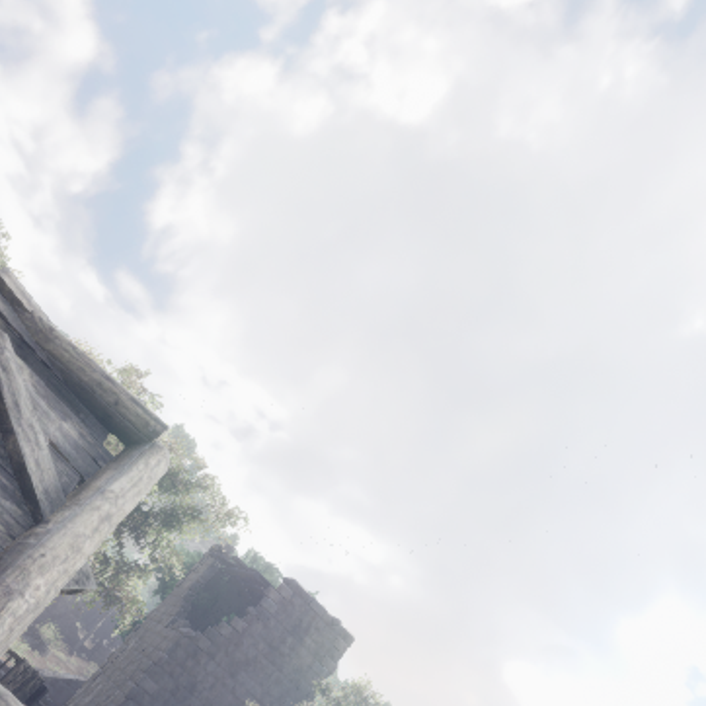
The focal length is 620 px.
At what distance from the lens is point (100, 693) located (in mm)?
25058

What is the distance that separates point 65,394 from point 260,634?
2135 cm

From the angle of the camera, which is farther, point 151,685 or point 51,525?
point 151,685

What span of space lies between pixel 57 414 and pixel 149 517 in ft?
39.0

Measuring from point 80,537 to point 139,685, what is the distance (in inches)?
846

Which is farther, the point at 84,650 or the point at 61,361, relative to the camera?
the point at 84,650

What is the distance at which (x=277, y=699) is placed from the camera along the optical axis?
82.2 feet

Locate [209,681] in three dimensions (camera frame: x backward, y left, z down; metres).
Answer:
(-24.10, 5.13, 12.33)

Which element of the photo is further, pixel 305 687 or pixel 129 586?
pixel 305 687

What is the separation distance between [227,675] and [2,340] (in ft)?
72.9

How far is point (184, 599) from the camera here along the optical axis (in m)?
27.6

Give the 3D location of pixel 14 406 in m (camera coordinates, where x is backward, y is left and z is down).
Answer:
(-5.56, 2.69, 0.45)

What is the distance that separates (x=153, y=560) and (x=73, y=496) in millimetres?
16545

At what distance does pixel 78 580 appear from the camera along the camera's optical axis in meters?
4.94

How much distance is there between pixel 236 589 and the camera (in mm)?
30809

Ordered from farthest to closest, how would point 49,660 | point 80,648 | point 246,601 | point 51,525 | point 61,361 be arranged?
1. point 80,648
2. point 49,660
3. point 246,601
4. point 61,361
5. point 51,525

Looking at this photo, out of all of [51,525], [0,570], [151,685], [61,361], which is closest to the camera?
[0,570]

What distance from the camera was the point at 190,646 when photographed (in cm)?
2410

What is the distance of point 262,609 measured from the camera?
1009 inches

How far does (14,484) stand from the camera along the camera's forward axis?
5.10 metres

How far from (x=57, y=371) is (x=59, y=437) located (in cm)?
123

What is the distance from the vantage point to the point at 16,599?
4.03 meters

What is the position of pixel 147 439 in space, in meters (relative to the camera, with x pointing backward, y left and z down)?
(-7.18, 2.16, 0.96)
